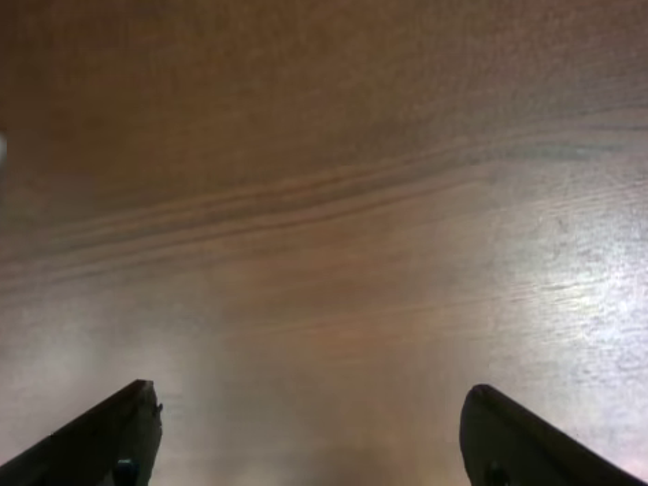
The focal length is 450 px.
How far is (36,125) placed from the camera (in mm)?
247

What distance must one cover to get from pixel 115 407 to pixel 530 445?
69 mm

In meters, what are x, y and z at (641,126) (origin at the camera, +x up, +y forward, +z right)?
(0.057, 0.219, 0.155)

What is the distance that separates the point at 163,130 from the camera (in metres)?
0.242

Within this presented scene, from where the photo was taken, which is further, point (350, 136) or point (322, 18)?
point (350, 136)

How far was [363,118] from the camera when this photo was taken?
9.03 inches

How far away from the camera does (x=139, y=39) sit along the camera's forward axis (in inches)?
8.77

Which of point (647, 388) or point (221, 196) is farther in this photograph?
point (647, 388)

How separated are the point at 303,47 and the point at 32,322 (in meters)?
0.268

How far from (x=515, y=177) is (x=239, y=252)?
161mm

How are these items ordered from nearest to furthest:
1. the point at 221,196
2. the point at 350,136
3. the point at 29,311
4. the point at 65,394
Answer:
1. the point at 350,136
2. the point at 221,196
3. the point at 29,311
4. the point at 65,394

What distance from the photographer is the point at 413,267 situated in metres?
0.263

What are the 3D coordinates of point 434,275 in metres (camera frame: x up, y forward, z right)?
(-0.019, 0.264, 0.065)

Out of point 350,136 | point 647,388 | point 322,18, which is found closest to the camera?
point 322,18

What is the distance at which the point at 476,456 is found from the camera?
8.9 centimetres

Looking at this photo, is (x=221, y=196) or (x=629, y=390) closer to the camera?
(x=221, y=196)

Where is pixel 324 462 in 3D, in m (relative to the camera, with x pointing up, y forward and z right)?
(-0.168, 0.340, 0.000)

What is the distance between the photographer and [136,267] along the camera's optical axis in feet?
0.921

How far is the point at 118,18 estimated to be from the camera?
0.219 m

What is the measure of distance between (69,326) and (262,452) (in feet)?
0.564

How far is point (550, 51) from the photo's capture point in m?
0.209

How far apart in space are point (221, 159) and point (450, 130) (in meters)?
0.123

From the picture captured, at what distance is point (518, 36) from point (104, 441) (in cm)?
22.6
